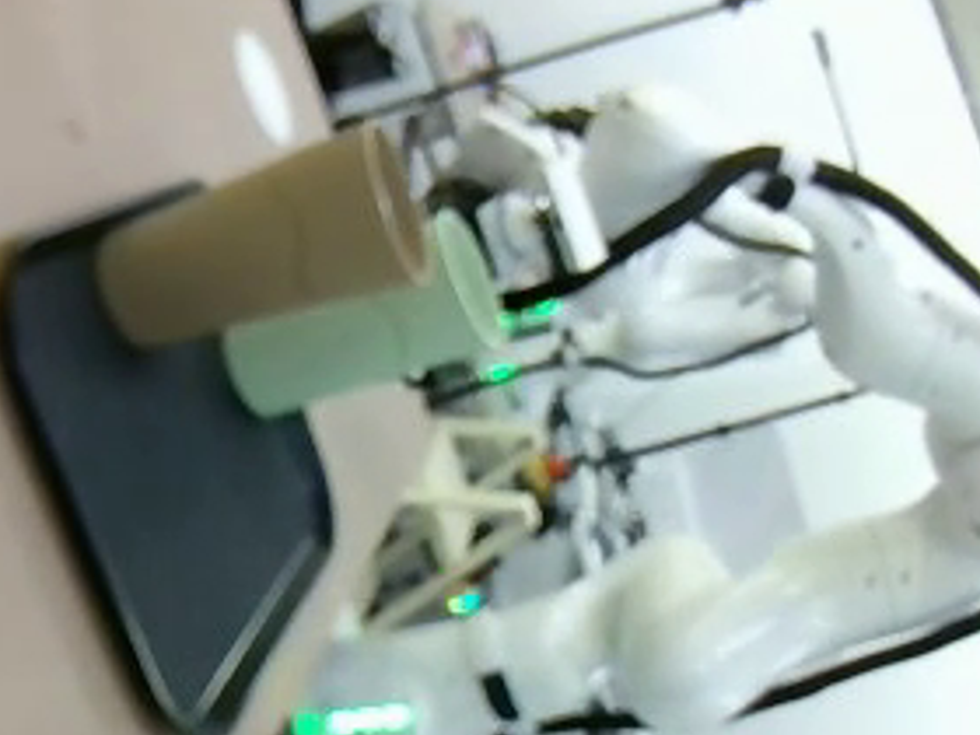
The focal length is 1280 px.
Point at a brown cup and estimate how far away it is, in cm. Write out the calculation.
Location: (320, 225)
Edges: (243, 178), (276, 314)
Span in pixels = √((276 - 243)² + (314 - 178)²) = 140 px
True span ≈ 6.9 cm
Distance = focal length × true span / span in pixels = 1280 × 6.9 / 140 = 63.1 cm
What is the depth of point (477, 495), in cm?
220.6
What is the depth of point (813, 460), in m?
2.758
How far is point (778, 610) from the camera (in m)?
1.022
